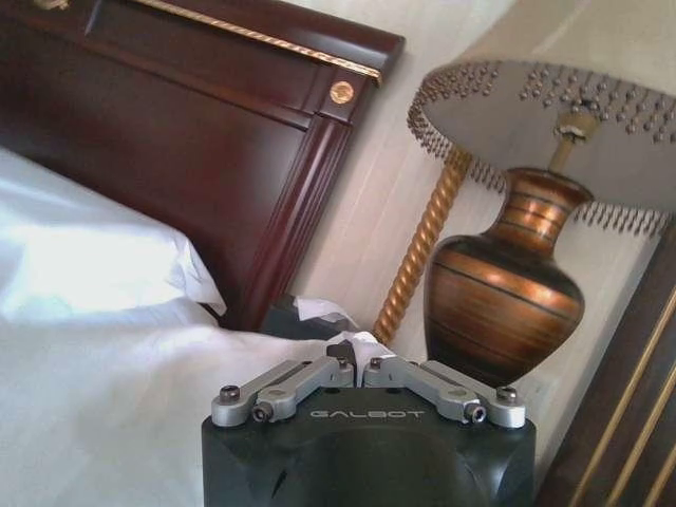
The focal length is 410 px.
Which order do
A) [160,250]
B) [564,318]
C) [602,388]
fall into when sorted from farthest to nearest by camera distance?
[602,388] → [160,250] → [564,318]

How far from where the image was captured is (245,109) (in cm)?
87.1

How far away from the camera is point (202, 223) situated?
87.7 centimetres

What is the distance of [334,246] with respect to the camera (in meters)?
0.94

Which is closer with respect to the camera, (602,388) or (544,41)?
(544,41)

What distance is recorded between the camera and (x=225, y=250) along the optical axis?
886mm

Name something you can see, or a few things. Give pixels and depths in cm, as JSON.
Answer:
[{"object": "headboard", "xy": [190, 137], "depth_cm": 87.0}, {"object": "lamp", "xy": [527, 254], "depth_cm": 57.6}]

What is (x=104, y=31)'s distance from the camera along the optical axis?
923 millimetres

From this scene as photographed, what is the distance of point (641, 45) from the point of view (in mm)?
399

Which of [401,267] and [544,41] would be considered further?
[401,267]

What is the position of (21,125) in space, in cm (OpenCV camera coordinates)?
(-73.9, -31.2, 97.2)

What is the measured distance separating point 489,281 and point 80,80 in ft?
3.21

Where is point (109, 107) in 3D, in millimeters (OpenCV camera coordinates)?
(-498, -332, 912)

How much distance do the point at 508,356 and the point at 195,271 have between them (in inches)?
20.83

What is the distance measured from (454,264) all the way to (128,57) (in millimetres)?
833

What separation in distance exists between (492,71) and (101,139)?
82.7 centimetres

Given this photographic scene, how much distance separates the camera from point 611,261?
33.75 inches

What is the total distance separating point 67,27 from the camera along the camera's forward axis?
37.07 inches
